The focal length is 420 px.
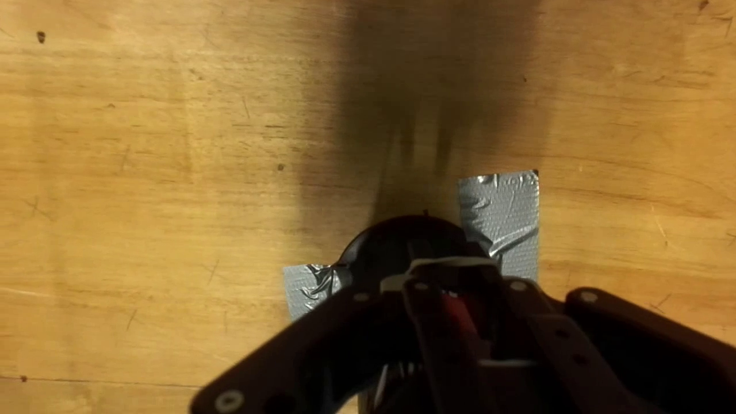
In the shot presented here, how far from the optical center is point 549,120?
0.812ft

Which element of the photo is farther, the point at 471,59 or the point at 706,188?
the point at 706,188

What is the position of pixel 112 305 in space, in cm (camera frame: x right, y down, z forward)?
(-17.0, 6.3, 27.9)

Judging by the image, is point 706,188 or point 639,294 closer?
point 706,188

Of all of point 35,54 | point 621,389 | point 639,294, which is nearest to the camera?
point 621,389

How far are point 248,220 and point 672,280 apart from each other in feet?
0.921

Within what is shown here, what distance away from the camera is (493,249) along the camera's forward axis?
0.272 metres

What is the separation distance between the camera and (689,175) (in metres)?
0.259

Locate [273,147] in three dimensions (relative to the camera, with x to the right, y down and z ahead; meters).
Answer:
(-0.057, -0.036, 0.249)

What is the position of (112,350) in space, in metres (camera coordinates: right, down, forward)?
(-0.177, 0.097, 0.290)

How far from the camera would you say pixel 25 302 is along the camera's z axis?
278 millimetres

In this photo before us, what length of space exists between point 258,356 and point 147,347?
0.240 metres

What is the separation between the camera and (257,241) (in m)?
0.267

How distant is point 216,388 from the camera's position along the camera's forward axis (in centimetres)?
8.6

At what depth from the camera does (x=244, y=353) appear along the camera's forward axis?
0.293 meters

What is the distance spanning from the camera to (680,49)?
237 mm

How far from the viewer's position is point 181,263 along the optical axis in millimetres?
271

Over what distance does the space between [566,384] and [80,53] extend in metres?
0.274

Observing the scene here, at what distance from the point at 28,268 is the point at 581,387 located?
321 mm

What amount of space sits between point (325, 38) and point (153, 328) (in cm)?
22.0

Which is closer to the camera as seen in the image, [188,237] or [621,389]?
[621,389]

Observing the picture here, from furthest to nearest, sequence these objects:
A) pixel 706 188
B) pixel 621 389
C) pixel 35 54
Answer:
pixel 706 188, pixel 35 54, pixel 621 389

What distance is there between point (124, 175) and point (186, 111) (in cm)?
5.6
